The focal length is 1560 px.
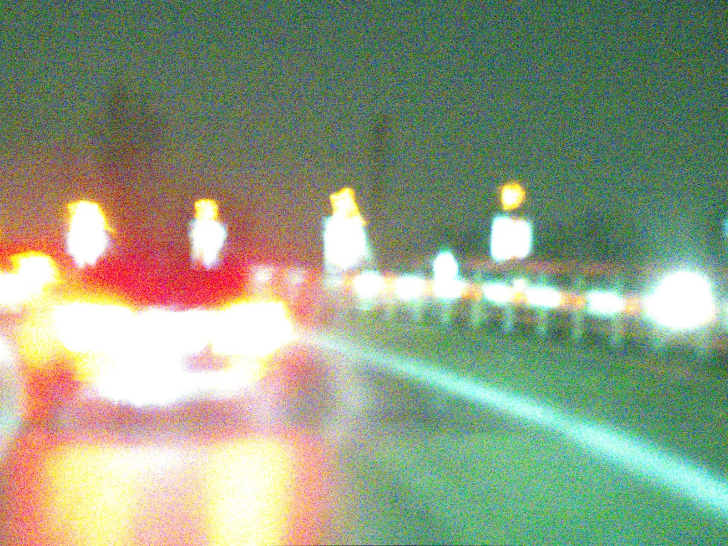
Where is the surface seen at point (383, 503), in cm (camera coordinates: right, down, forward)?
(11, 128, 876)

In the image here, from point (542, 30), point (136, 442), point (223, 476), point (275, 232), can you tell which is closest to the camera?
point (223, 476)

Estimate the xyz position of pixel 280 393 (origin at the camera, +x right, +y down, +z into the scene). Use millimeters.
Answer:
(-635, 902, 11776)

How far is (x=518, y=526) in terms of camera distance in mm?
8092

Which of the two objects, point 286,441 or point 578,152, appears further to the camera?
point 578,152

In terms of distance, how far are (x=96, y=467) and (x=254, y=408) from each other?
2.00 m

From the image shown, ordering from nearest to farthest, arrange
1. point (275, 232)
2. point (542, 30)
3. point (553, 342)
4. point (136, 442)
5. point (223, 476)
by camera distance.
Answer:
point (223, 476) → point (136, 442) → point (553, 342) → point (542, 30) → point (275, 232)

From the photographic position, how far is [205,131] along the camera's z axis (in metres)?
39.5

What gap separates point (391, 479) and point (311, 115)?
912 inches

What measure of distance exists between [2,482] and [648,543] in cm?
400

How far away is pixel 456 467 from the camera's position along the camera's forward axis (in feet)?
33.3

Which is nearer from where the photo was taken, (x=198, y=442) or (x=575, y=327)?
(x=198, y=442)

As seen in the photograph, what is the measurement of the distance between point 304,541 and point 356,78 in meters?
25.3

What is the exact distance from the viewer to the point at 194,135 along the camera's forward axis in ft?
129

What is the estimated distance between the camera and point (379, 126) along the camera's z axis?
106ft

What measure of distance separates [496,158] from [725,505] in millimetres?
16549

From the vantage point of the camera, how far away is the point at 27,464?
10.1 meters

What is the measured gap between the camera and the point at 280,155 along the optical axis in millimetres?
32543

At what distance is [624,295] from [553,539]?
12825 millimetres

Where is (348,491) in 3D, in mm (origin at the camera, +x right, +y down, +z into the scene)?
(-90, 1259, 9043)

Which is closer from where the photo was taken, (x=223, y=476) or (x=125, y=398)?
(x=223, y=476)

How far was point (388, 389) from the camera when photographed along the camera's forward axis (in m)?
32.5

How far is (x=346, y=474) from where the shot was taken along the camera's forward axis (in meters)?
9.77
